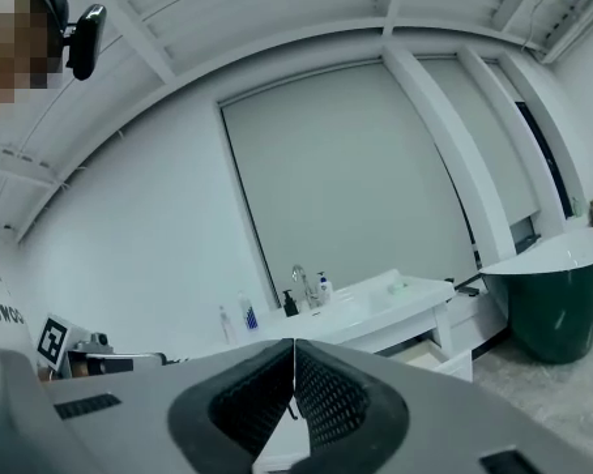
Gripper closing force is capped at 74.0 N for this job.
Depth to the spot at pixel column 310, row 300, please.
roughly 100.3 cm
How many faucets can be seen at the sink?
One
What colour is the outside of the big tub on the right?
The outside of the tub is dark green.
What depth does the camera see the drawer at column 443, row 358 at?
roughly 52.0 cm
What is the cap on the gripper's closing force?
74.0 N
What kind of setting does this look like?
A bathroom-style washing area
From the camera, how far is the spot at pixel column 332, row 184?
roughly 130.9 cm
